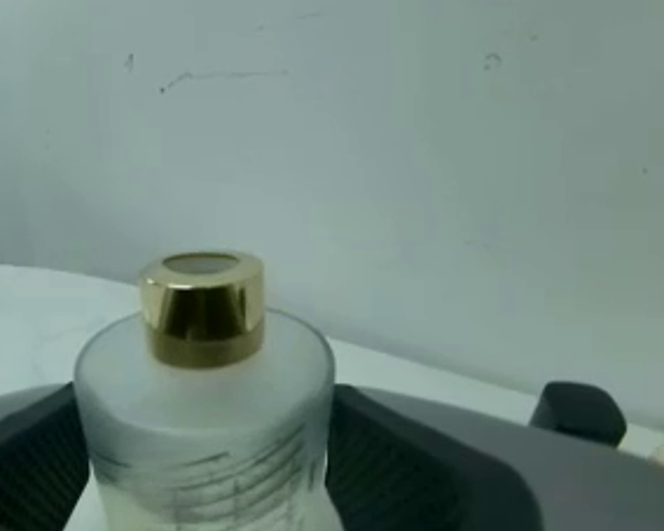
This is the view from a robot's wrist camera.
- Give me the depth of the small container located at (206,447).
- Roughly 68mm
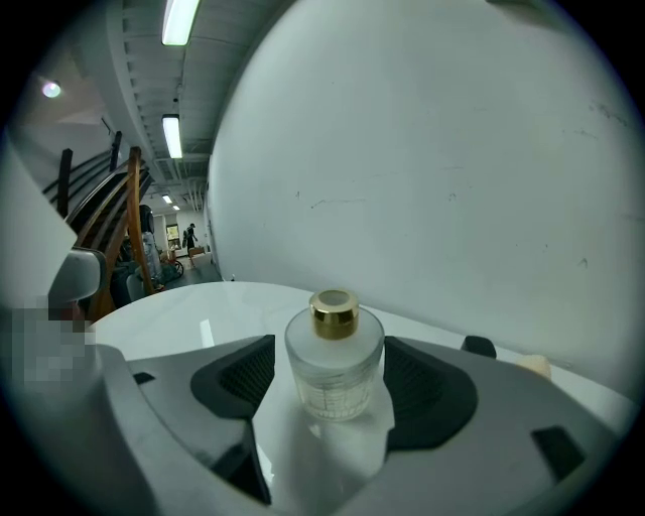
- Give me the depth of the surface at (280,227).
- Roughly 458mm
